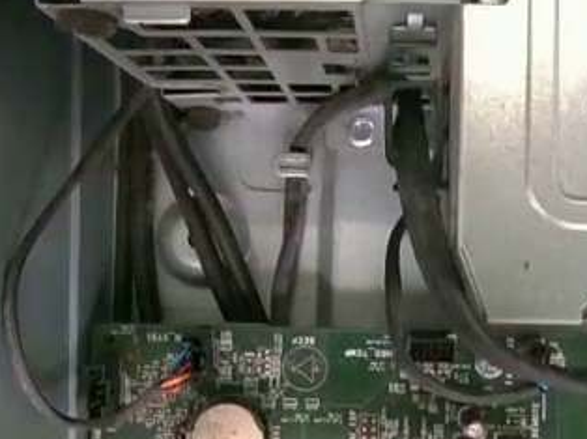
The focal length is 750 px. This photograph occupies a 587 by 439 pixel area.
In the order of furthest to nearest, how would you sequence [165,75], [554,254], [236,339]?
[236,339], [165,75], [554,254]

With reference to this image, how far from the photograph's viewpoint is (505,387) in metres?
0.20

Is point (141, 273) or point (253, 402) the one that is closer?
point (253, 402)

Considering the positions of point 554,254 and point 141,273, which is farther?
point 141,273

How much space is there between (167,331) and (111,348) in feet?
0.05

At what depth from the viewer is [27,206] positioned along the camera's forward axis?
18.2cm

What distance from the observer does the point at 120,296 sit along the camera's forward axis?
0.730 ft

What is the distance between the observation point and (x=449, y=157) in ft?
0.43

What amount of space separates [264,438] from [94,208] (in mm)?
80

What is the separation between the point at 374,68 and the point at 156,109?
7.0 cm

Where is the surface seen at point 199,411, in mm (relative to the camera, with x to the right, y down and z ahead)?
(-25, 52, 200)

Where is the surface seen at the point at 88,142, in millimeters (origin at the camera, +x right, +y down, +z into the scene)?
(-55, -21, 210)

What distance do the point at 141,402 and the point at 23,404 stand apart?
0.03 meters

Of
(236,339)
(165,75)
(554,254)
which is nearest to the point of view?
(554,254)

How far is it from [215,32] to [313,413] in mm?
106

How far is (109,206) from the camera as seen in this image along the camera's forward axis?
0.23m

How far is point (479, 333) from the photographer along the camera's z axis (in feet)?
0.46

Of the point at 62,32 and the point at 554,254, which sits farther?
the point at 62,32

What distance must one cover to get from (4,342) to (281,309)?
7.6 centimetres

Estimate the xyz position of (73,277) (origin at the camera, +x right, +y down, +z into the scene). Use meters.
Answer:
(-0.058, 0.016, 0.205)

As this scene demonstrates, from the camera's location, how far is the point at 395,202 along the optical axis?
0.710 ft

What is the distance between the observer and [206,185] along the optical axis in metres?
0.22

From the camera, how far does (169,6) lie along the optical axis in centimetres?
13.3
